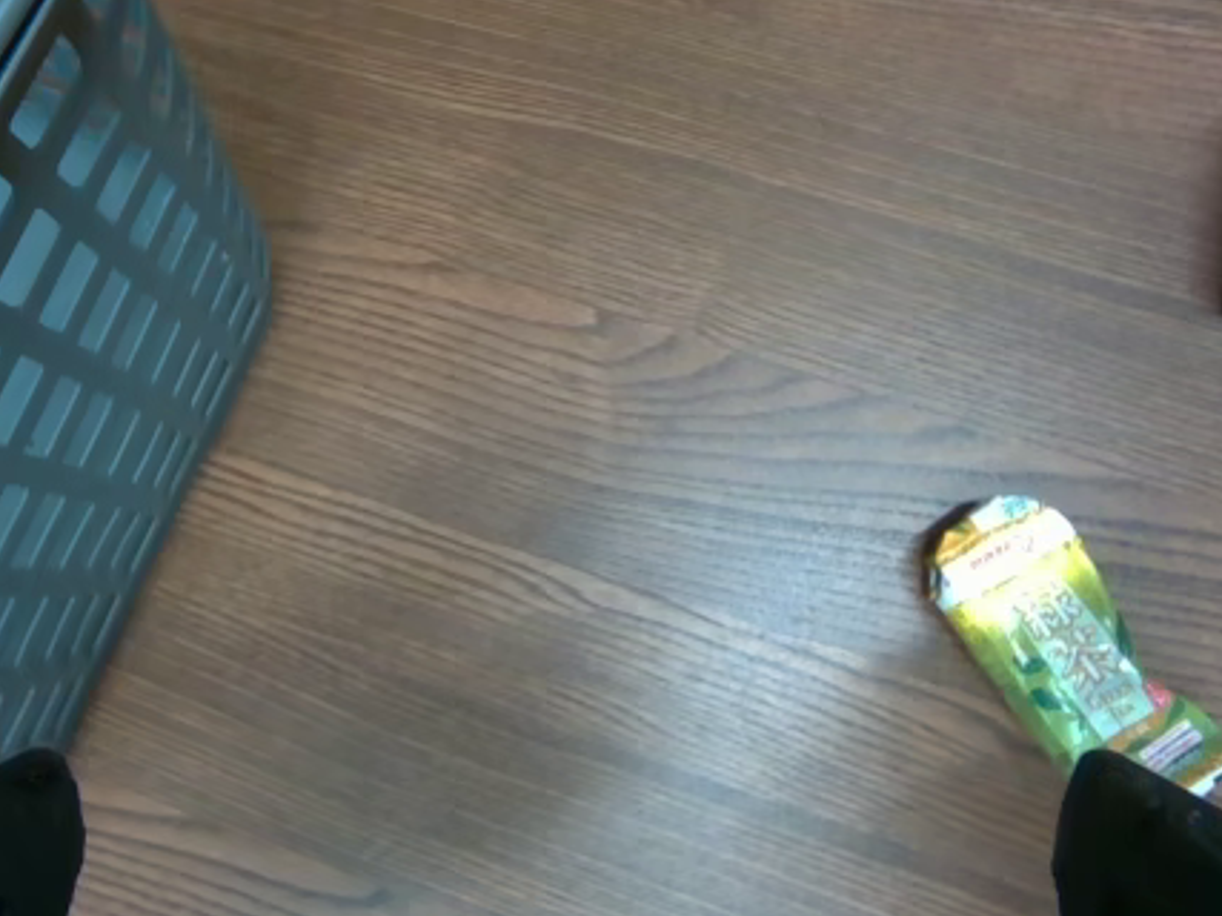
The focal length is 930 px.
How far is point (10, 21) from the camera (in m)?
0.186
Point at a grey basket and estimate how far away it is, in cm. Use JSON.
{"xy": [4, 239], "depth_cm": 22.7}
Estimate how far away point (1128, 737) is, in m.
0.374
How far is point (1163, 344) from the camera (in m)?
0.441
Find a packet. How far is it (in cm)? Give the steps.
Pixel: (1020, 596)
Opposite edges: (1011, 707), (1124, 625)
Apparent span = sqrt((1124 - 1011)^2 + (707 - 625)^2) = 140 px
True span: about 5.7 cm
Distance from the camera = focal length * true span / apparent span = 930 * 5.7 / 140 = 37.9 cm
